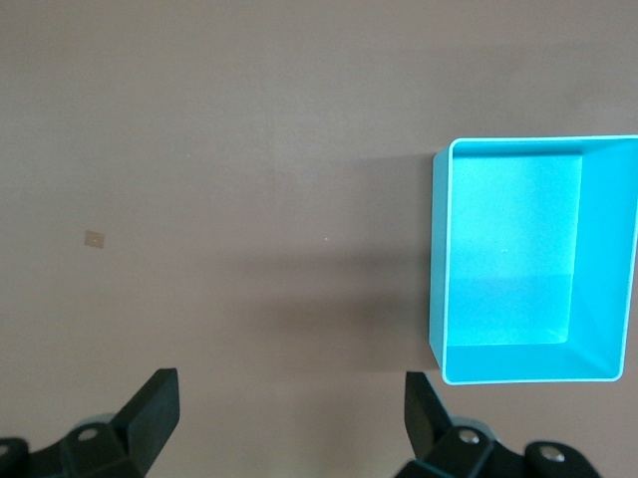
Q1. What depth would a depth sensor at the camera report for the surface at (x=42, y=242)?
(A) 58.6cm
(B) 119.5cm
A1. (A) 58.6cm

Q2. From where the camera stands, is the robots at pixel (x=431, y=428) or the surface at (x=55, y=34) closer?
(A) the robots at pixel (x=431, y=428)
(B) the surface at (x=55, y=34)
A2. (A) the robots at pixel (x=431, y=428)

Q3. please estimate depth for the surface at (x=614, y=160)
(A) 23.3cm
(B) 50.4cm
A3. (B) 50.4cm

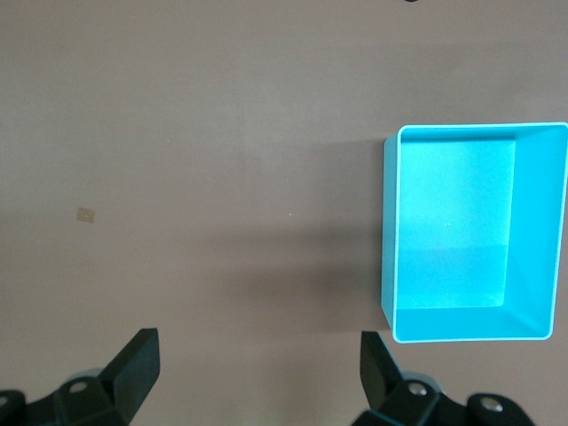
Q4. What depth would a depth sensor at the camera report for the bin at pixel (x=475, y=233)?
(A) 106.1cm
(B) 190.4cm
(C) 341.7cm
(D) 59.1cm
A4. (D) 59.1cm

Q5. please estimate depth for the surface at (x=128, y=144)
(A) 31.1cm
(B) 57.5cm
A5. (B) 57.5cm

